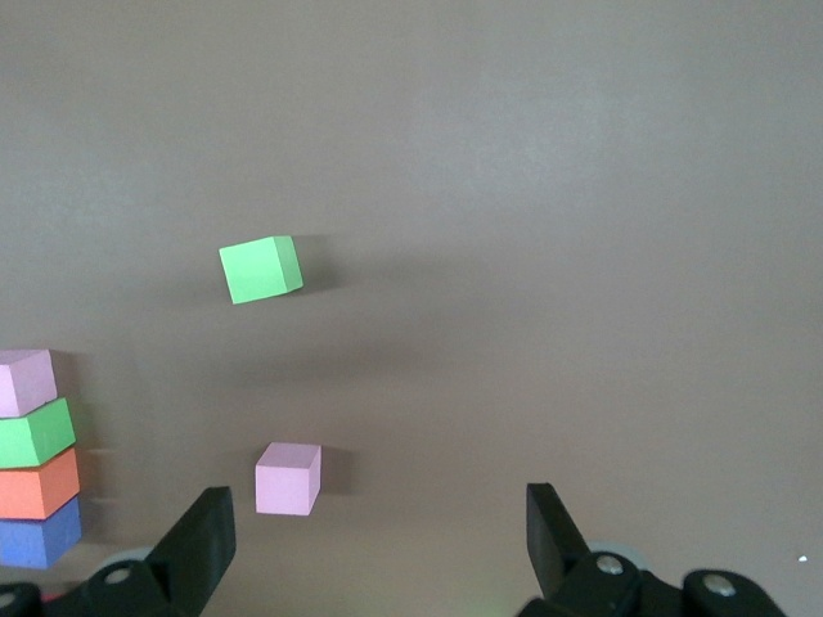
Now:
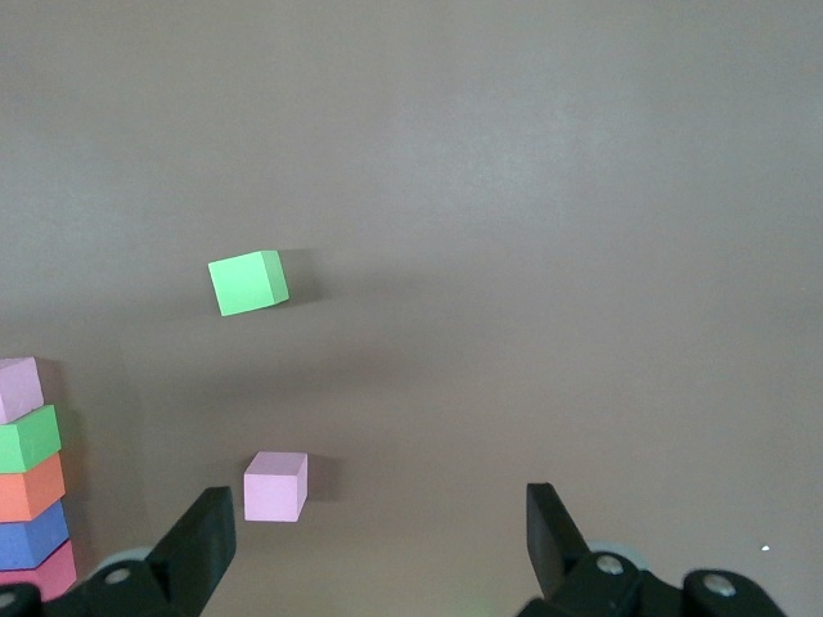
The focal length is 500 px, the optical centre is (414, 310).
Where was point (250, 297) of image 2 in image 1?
[262, 284]
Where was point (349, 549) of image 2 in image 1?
[362, 543]
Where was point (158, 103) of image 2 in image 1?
[170, 81]
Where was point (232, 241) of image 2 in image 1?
[245, 225]
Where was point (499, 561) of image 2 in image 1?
[517, 561]
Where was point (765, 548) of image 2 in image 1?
[803, 558]
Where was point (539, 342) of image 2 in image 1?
[564, 336]
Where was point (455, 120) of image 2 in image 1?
[480, 98]
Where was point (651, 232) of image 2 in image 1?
[689, 220]
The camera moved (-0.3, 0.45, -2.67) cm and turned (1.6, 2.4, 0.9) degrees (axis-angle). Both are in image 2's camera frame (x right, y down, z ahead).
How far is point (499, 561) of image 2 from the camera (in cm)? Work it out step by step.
Match in image 1: (517, 561)
Lens distortion: small
Corrected for the turn = (517, 561) rotated by (-1.6, -2.4, -0.9) degrees = (501, 575)
Shift in y = 575 - 561 = 14 px
Pixels from centre = 575 - 310 = 265 px
Depth = (focal length · move down - pixels from centre · move ahead) / shift = (500 · 0.45 - 265 · (-2.67)) / 14 = (225 - (-707.55)) / 14 = 932.55 / 14 = 66.6 cm
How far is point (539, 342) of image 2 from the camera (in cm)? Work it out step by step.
Match in image 1: (564, 336)
Lens distortion: small
Corrected for the turn = (564, 336) rotated by (-1.6, -2.4, -0.9) degrees = (542, 347)
Shift in y = 347 - 342 = 5 px, too small to triangulate
Depth by eye ≈ 60.0 cm
